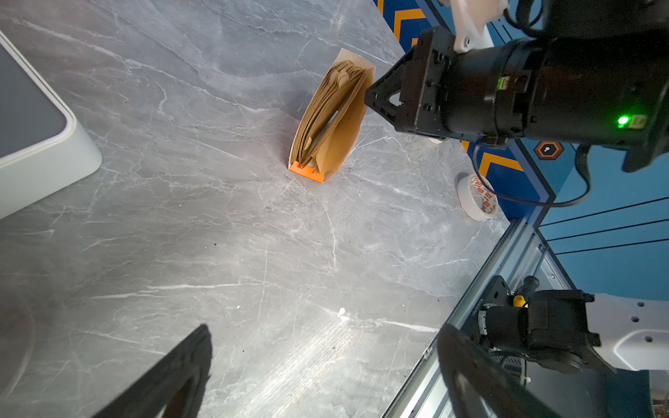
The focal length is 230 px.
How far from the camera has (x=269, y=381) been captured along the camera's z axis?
24.7 centimetres

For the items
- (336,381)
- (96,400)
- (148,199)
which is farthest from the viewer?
(336,381)

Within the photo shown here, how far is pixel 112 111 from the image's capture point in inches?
10.21

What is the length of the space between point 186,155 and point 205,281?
0.140 meters

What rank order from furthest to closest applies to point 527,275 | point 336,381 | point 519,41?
point 527,275
point 336,381
point 519,41

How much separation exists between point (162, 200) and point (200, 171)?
5.0 cm

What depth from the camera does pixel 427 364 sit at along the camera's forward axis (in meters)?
0.337

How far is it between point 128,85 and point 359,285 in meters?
0.367

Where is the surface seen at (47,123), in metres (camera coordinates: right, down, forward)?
(-0.219, -0.060, 0.184)

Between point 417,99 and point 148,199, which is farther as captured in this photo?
point 148,199

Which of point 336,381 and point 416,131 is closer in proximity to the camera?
point 416,131

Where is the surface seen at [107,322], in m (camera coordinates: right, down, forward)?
(-0.194, 0.098, 0.208)

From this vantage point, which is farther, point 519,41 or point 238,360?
point 238,360

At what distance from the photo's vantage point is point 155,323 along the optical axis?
22.2cm

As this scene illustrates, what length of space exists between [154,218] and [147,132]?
9.7cm

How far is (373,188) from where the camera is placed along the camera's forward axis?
39.1cm

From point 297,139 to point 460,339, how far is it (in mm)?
271

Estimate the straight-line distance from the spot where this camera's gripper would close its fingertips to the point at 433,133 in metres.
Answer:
0.168

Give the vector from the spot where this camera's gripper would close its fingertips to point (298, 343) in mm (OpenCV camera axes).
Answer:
(-31, 98, 177)

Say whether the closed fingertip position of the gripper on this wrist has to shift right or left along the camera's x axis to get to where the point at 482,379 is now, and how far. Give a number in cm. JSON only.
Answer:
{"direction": "right", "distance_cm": 4.7}

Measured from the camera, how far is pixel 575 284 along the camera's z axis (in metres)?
0.557

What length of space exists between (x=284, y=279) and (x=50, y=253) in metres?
0.211

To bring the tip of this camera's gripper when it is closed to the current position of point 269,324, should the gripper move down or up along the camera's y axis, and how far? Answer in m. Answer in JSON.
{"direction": "down", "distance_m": 0.074}

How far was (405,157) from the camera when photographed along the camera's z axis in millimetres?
451

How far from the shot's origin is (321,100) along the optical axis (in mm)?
292

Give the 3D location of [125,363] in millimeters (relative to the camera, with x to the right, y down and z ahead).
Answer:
(-175, 130, 205)

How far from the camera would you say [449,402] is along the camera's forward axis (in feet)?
1.099
